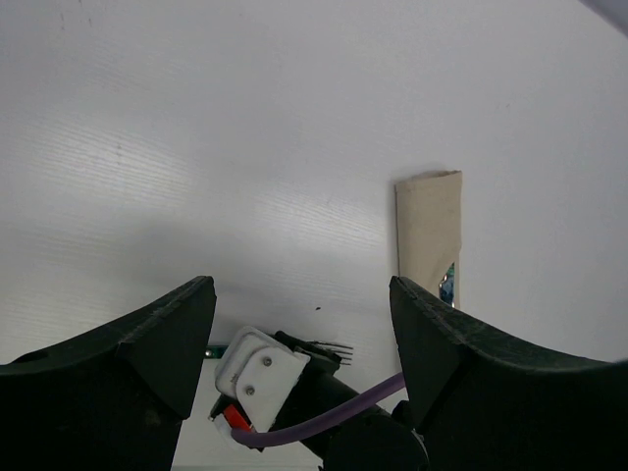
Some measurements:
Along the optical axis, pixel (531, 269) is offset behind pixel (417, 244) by 116 millimetres.
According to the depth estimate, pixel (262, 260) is 404 millimetres from the camera.
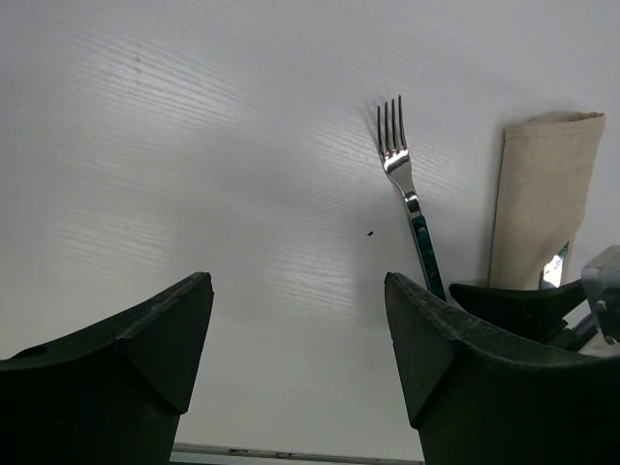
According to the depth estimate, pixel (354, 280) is 331 millimetres from the camera.
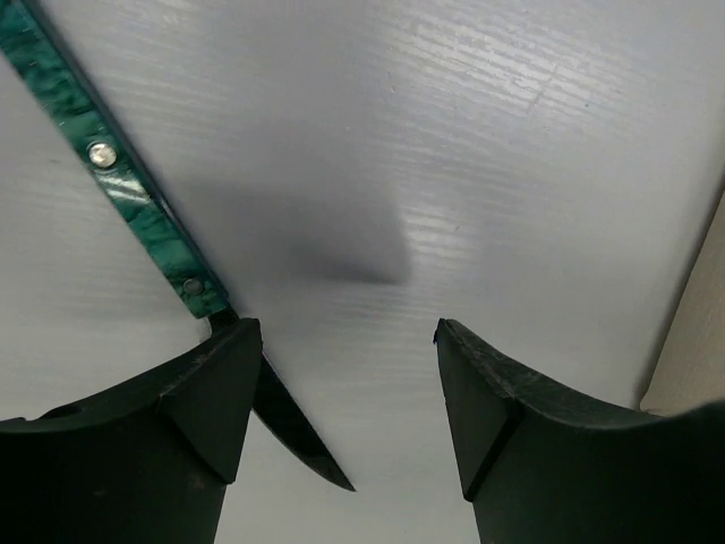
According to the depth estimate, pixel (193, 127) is 127 millimetres from the camera.
